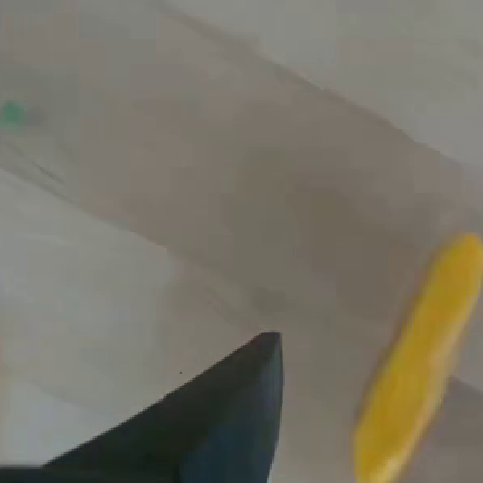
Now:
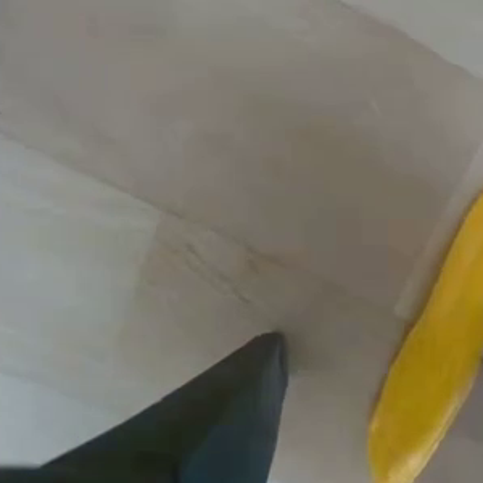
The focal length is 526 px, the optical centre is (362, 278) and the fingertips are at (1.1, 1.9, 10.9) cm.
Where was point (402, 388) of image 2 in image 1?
[381, 404]
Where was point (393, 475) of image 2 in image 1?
[374, 478]
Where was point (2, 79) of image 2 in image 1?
[62, 153]
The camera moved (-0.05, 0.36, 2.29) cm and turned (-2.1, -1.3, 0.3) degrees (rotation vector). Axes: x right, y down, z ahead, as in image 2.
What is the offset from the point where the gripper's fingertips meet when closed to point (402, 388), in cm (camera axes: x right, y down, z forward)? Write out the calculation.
Same point in image 1: (381, 404)
Lens distortion: small
With the camera's turn undone = (381, 404) rotated by (2.1, 1.3, -0.3) degrees = (393, 384)
Disparity in x = 393 - 402 = -9 px, too small to triangulate
Depth: about 10.6 cm
Right of the camera = (x - centre x) * depth / focal length = (402 - 362) * 10.6 / 526 = 0.8 cm
Down from the camera = (y - centre y) * depth / focal length = (388 - 278) * 10.6 / 526 = 2.2 cm
From the fingertips = (right, down, depth) - fingertips = (0.8, 2.2, 10.6) - (1.1, 1.9, 10.9) = (-0.3, 0.3, -0.3) cm
If I closed now, would that point be between the fingertips? yes
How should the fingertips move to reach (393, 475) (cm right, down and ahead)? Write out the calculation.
Same point in image 1: (374, 478)
Lens distortion: small
With the camera's turn undone = (374, 478) rotated by (2.1, 1.3, -0.3) degrees = (387, 456)
Disparity in y = 456 - 475 = -19 px
Pixels from centre = 456 - 278 = 178 px
Depth = (focal length * move down - pixels from centre * move ahead) / disparity = (526 * 0.36 - 178 * 2.29) / (-19) = (189.36 - 407.62) / (-19) = -218.26 / (-19) = 11.5 cm
Right of the camera = (x - centre x) * depth / focal length = (393 - 362) * 11.5 / 526 = 0.7 cm
Down from the camera = (y - centre y) * depth / focal length = (475 - 278) * 11.5 / 526 = 4.3 cm
From the fingertips = (right, down, depth) - fingertips = (0.7, 4.3, 11.5) - (1.1, 1.9, 10.9) = (-0.4, 2.4, 0.6) cm
If I closed now, would that point be between the fingertips? no
